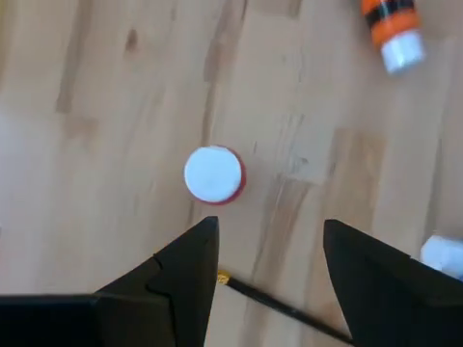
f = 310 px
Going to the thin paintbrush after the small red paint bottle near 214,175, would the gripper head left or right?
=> right
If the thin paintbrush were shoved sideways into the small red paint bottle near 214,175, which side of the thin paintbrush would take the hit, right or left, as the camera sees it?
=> left
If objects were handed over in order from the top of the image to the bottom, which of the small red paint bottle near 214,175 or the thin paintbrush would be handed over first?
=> the small red paint bottle
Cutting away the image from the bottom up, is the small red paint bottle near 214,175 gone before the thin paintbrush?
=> no
